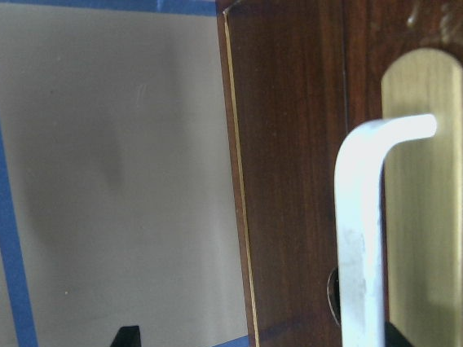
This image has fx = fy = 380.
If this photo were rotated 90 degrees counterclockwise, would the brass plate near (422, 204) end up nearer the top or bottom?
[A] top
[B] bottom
[A] top

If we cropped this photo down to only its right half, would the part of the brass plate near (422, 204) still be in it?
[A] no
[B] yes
[B] yes

